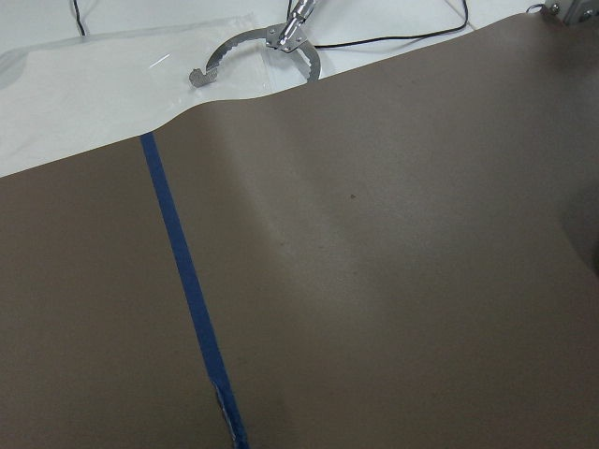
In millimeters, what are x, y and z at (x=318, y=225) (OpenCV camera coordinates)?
(13, -1, 290)

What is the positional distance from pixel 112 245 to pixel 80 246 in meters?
0.022

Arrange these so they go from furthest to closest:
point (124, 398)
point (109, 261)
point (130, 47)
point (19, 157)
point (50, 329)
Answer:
1. point (130, 47)
2. point (19, 157)
3. point (109, 261)
4. point (50, 329)
5. point (124, 398)

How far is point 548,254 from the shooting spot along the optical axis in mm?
273

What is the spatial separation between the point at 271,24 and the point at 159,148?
0.324m

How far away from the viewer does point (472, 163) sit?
1.024 ft

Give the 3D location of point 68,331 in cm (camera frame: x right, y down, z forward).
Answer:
(-13.8, 6.2, 25.9)

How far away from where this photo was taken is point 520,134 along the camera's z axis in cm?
32.4

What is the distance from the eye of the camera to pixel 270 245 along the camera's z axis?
28.3cm

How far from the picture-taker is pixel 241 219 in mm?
294

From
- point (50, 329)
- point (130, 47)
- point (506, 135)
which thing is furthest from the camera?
point (130, 47)

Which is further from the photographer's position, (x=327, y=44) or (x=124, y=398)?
(x=327, y=44)

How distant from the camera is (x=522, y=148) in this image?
31.7 cm

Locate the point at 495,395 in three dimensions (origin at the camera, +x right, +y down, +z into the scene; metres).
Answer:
(0.105, 0.090, 0.233)

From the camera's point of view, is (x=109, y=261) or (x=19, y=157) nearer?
(x=109, y=261)

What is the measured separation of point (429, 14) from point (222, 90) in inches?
11.57

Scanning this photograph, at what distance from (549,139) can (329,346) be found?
225mm

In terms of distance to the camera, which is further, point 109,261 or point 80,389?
point 109,261

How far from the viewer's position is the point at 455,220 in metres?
0.289

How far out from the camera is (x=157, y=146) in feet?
1.078

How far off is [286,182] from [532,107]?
20.2cm

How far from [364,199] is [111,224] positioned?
0.568 feet

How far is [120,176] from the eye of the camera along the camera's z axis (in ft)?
1.039
